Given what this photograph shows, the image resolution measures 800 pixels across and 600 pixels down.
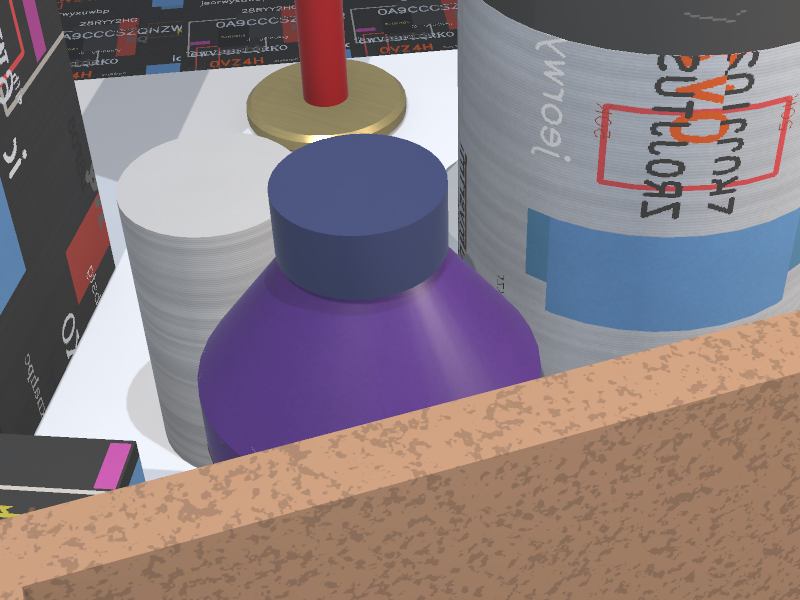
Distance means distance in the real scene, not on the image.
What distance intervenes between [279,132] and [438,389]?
0.856ft

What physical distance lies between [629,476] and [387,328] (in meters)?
0.047

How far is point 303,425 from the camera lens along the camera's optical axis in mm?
213

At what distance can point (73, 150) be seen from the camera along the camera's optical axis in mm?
369

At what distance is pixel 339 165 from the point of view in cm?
21.5

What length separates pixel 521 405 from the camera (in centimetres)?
18.7

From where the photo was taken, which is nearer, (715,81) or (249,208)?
(715,81)

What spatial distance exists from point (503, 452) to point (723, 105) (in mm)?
73

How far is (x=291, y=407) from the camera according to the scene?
214mm

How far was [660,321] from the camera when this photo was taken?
24.0 cm

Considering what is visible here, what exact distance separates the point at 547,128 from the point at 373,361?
0.052 m

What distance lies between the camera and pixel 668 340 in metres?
0.243

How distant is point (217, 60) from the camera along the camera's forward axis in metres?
2.313

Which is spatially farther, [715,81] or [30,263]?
[30,263]

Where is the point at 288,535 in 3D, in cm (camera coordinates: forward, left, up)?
(17.5, 1.5, -3.2)

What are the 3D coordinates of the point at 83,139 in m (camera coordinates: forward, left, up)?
(0.376, 0.094, 0.048)

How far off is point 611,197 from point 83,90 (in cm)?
32.7

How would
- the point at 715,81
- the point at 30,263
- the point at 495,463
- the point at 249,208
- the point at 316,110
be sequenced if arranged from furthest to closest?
the point at 316,110 → the point at 30,263 → the point at 249,208 → the point at 715,81 → the point at 495,463

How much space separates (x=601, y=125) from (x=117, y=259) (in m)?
0.237

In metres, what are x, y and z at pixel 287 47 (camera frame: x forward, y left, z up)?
(2.343, 0.208, 0.466)

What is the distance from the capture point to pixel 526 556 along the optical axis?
0.643ft

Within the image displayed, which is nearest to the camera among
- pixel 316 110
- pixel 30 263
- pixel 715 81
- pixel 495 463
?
pixel 495 463

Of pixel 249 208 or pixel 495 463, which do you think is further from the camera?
pixel 249 208
